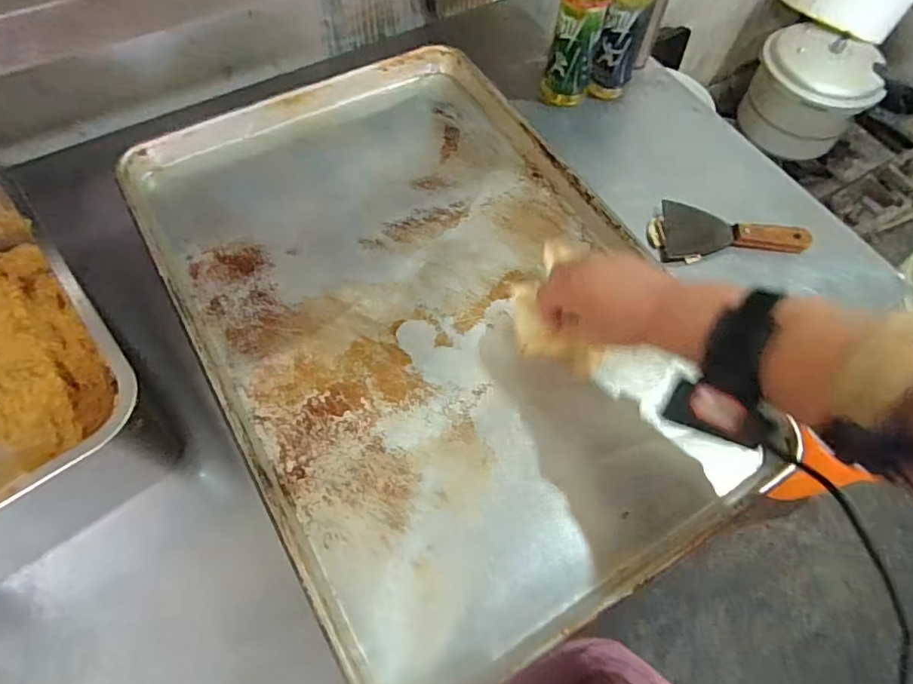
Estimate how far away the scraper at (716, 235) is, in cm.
72.2
